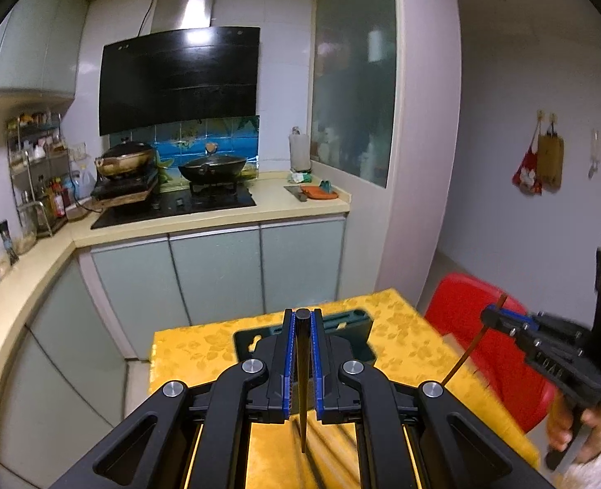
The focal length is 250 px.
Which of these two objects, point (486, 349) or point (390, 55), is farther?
point (486, 349)

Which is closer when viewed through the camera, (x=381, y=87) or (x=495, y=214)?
(x=381, y=87)

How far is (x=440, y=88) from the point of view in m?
0.686

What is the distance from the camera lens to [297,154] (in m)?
1.375

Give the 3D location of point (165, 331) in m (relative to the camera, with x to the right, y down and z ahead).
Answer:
(-0.322, 0.205, 0.519)

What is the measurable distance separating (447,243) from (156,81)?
8.430 feet

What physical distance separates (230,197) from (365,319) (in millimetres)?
899

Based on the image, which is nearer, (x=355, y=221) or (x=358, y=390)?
(x=358, y=390)

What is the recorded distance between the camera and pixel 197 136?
122.6 centimetres

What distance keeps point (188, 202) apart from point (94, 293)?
0.606m

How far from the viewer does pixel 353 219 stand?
107.1cm

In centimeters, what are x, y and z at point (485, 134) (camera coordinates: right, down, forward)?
(151.4, -92.6, 153.6)

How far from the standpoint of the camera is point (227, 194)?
1136 mm

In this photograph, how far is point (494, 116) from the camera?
1.397 meters

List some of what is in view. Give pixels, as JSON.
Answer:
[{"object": "black chopstick", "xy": [301, 381]}]

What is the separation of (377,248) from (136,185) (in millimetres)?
994

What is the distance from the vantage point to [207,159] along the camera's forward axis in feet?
3.265

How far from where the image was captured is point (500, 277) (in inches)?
63.08
